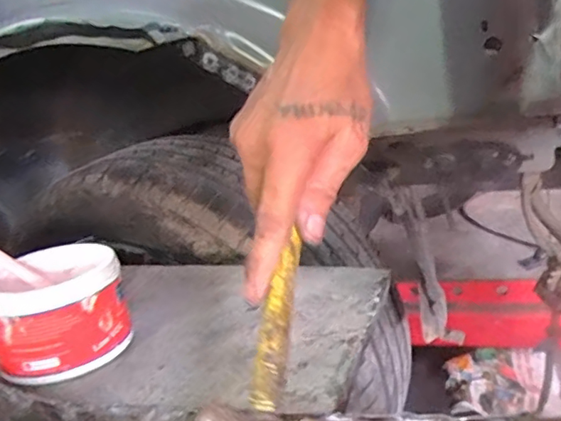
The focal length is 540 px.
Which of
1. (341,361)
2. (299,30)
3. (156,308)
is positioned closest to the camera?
(299,30)

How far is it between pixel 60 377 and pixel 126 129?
832mm

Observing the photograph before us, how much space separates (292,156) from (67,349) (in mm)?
245

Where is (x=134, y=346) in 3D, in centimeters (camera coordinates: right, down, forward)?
(-12.3, 11.4, 45.8)

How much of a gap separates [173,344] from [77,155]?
2.850 feet

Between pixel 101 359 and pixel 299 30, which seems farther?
pixel 101 359

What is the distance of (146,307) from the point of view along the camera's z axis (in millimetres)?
534

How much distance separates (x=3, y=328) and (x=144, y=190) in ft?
1.187

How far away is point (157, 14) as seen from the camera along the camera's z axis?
664 millimetres

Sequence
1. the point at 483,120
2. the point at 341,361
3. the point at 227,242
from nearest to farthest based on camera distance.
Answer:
the point at 341,361 < the point at 483,120 < the point at 227,242

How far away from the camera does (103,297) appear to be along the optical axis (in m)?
0.425

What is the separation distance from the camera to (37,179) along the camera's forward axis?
1.180 metres

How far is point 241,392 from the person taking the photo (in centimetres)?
37.3

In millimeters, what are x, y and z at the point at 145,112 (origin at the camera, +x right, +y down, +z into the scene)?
(-298, -216, 1204)

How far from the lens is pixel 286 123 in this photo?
0.973 ft

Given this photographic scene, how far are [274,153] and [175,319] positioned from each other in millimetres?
261

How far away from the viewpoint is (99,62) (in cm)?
108.4

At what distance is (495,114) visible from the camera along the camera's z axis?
61.0cm

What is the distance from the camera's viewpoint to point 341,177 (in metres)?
0.314

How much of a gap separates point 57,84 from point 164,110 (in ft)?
0.829

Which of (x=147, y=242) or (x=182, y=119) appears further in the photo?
(x=182, y=119)

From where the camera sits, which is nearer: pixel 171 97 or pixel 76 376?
pixel 76 376

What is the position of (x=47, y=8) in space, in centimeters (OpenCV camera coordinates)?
(-29.3, -25.4, 69.1)
